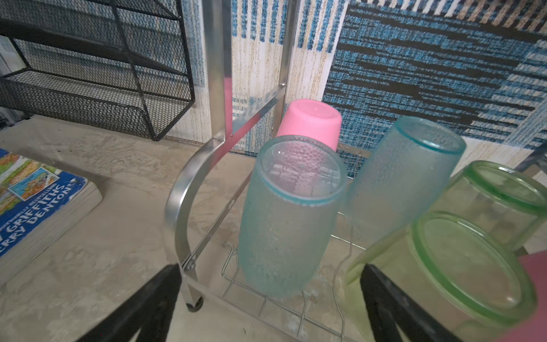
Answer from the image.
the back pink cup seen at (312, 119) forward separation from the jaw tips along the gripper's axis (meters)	0.129
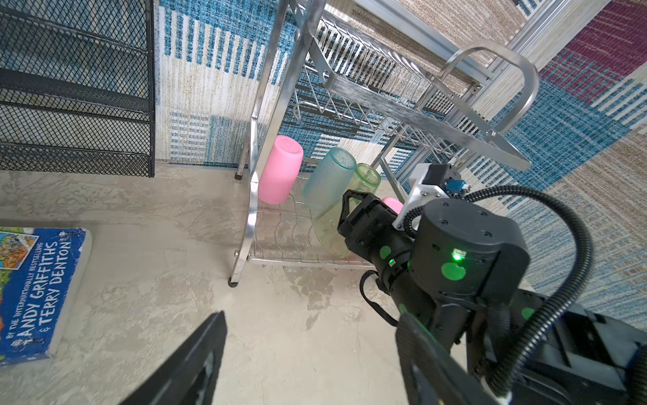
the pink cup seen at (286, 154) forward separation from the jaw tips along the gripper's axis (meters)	0.304
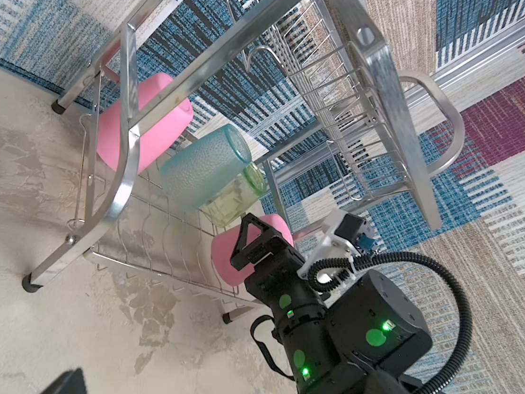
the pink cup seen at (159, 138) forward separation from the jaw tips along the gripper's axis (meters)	0.290
